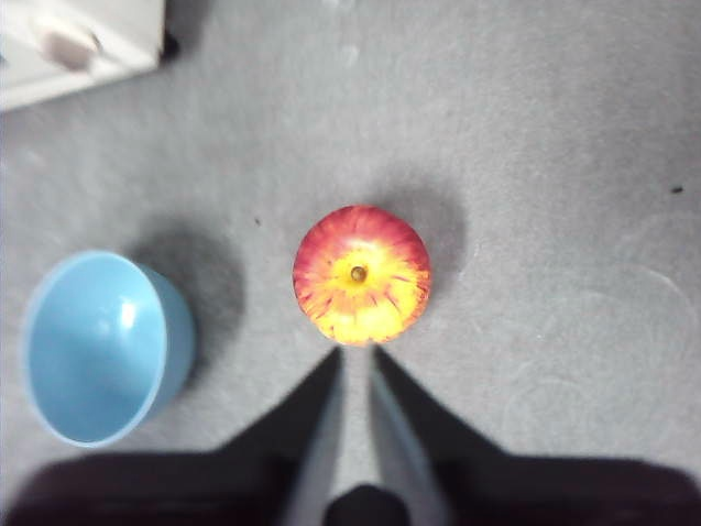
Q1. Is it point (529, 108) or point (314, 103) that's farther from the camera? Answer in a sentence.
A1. Comparing point (314, 103) and point (529, 108), the more distant object is point (314, 103).

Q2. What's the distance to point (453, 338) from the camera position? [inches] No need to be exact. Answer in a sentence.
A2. Measured from the camera, point (453, 338) is 11 inches away.

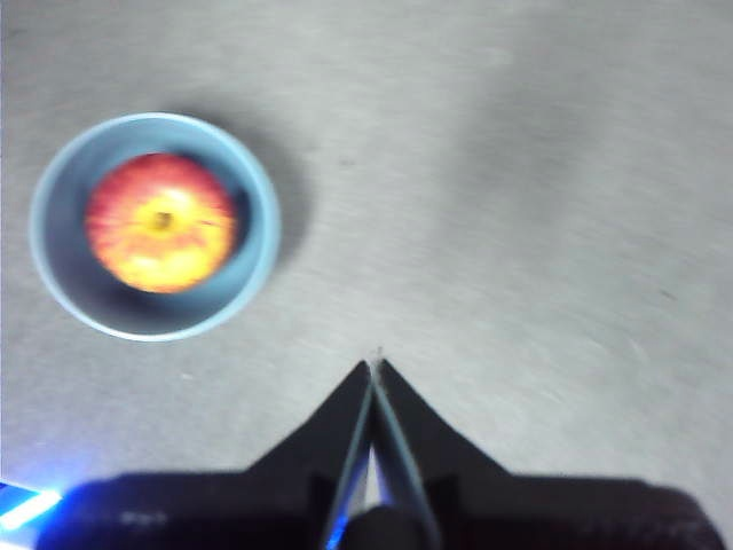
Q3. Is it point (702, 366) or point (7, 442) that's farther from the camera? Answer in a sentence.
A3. Comparing point (7, 442) and point (702, 366), the more distant object is point (702, 366).

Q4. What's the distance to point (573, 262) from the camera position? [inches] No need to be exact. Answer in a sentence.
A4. Measured from the camera, point (573, 262) is 14 inches away.

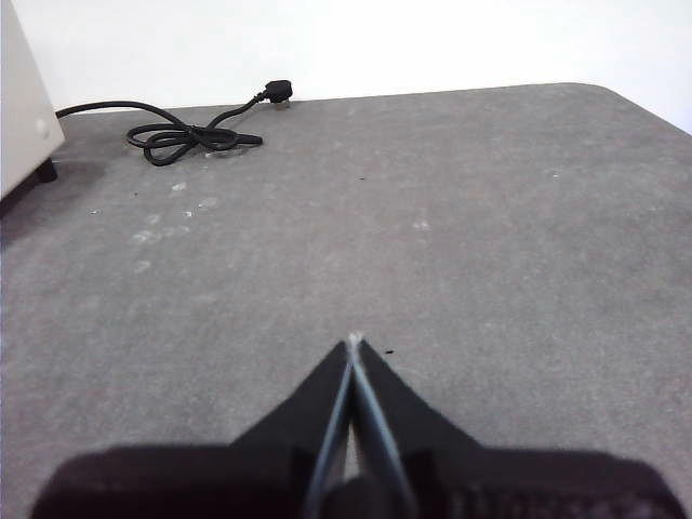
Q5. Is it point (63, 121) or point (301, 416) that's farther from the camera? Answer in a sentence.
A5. Comparing point (301, 416) and point (63, 121), the more distant object is point (63, 121).

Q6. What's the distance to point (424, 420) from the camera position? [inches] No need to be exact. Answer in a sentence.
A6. Measured from the camera, point (424, 420) is 3 inches away.

